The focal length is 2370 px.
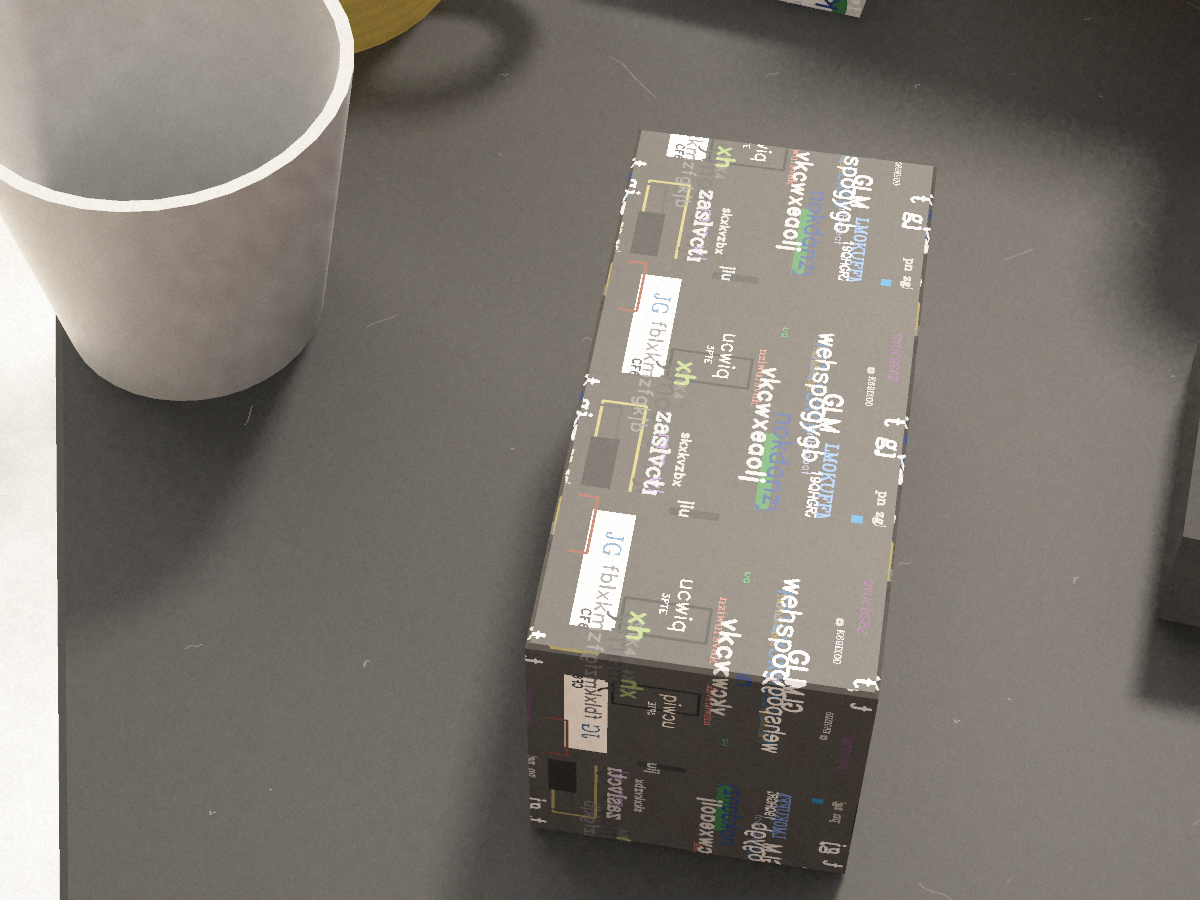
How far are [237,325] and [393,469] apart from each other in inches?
1.84

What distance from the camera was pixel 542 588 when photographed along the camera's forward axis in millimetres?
425

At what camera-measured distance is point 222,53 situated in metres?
0.537

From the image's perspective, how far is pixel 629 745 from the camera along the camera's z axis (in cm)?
43.9

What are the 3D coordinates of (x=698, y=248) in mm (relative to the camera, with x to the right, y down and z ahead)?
(20, -40, 475)

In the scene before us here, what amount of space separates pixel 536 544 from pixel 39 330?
1270mm

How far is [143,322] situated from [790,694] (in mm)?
173

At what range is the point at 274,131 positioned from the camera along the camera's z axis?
0.545 m

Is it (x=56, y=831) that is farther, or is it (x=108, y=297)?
(x=56, y=831)

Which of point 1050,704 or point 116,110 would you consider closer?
point 1050,704

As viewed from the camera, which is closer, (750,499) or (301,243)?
(750,499)

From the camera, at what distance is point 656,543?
1.416 ft

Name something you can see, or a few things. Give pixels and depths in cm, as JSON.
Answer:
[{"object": "box", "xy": [731, 505], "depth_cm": 43.7}]

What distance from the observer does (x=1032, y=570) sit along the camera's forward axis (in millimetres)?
510

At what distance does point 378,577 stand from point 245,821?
2.48 inches

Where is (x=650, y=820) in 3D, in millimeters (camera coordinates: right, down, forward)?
(10, 72, 460)

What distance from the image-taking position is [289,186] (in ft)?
1.588

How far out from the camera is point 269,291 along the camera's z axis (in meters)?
0.510
